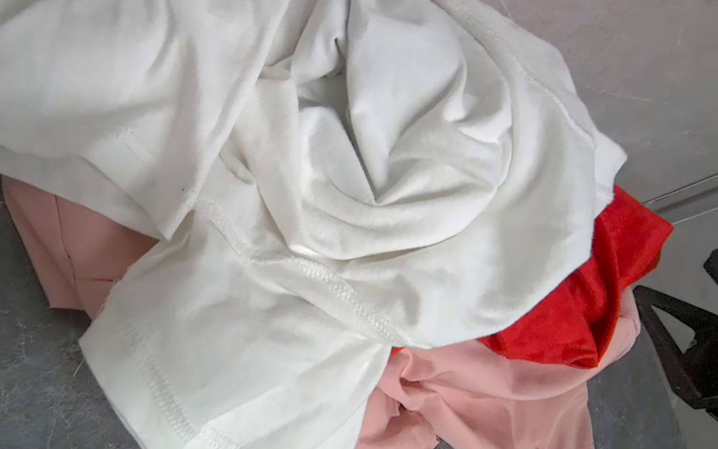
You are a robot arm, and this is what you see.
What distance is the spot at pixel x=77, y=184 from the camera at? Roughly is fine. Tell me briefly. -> Estimated at 174 mm.
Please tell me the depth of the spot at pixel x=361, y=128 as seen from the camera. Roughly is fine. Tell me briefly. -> That's 210 mm.
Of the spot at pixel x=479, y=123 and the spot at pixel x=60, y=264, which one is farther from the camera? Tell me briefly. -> Farther: the spot at pixel x=479, y=123
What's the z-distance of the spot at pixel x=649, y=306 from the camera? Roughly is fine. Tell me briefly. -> That's 386 mm.
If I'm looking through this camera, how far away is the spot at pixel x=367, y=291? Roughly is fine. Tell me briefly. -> It's about 202 mm away.
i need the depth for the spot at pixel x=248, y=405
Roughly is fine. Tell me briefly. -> It's roughly 179 mm from the lens.
